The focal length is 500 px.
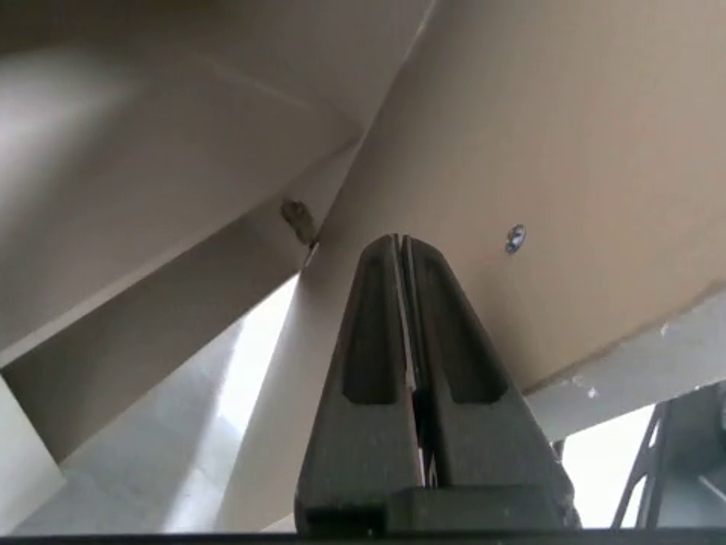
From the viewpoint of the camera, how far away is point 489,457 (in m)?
0.07

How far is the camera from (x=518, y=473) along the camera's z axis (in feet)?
0.21

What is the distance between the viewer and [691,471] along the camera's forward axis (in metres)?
0.37

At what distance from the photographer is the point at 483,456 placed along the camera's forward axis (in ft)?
0.22
